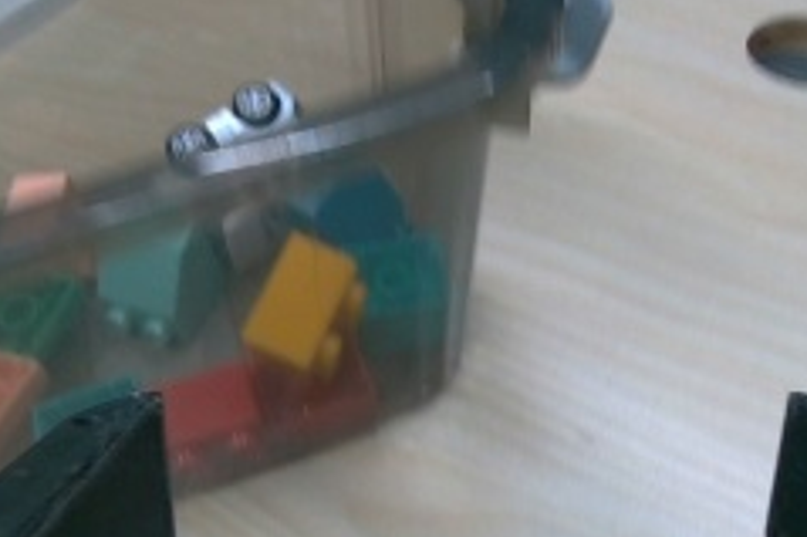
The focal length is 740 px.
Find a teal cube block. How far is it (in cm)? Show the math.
Pixel: (163, 275)
Edges: (99, 283), (224, 283)
Size in pixels = 224 − 99 = 125 px
Physical size ≈ 2.4 cm
Distance from the camera = focal length × physical size / size in pixels = 740 × 2.4 / 125 = 14.2 cm
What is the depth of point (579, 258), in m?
0.266
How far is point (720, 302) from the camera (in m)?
0.250
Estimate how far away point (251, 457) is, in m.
0.219
